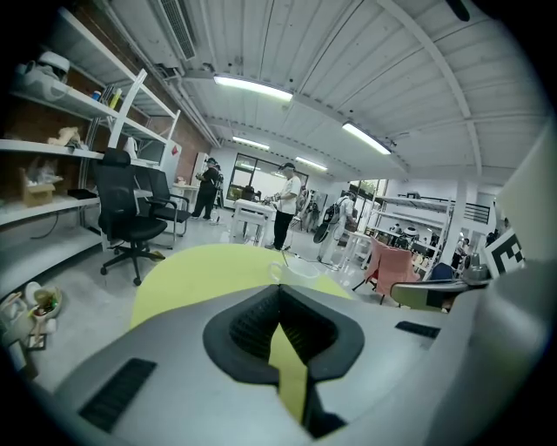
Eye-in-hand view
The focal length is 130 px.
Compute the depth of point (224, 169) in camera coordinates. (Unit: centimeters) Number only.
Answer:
509.3
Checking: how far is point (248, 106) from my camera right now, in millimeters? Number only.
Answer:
2752
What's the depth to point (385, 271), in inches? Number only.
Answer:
54.6
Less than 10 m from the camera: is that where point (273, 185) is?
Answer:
Yes
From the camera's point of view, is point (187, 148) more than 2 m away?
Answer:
Yes
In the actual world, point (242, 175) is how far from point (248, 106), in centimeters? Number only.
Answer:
283.0
